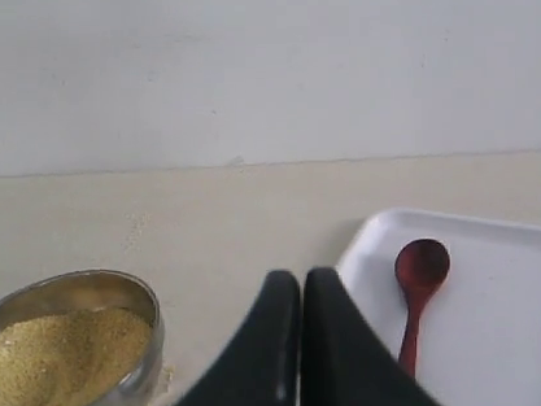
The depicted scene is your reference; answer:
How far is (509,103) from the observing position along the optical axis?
0.614 metres

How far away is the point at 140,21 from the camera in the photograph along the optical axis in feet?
2.115

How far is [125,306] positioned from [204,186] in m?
0.255

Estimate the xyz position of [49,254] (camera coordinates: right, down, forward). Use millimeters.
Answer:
(-205, 47, 620)

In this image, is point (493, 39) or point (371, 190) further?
point (371, 190)

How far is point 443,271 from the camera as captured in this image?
0.485 metres

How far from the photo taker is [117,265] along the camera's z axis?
1.922 ft

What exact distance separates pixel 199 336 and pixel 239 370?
1.344ft

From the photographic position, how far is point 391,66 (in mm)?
617

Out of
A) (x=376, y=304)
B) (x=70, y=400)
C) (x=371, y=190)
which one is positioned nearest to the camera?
(x=70, y=400)

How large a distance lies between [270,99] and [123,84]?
16.2 cm

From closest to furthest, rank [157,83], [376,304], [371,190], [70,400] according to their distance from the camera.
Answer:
[70,400] < [376,304] < [371,190] < [157,83]

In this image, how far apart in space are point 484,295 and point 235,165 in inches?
13.41

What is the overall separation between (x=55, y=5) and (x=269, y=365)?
0.649 metres

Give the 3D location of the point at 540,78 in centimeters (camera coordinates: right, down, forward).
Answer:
(25.7, -11.8, 59.2)

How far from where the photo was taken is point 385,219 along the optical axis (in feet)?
1.864

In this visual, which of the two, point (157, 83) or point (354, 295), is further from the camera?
point (157, 83)

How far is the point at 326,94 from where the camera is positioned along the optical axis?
2.132 ft

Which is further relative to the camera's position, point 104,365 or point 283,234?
point 283,234

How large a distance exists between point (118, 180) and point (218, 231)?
18.8 centimetres

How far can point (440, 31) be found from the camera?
1.918 ft

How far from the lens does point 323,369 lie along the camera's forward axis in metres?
0.087

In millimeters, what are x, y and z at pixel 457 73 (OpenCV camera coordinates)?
(182, -126, 606)
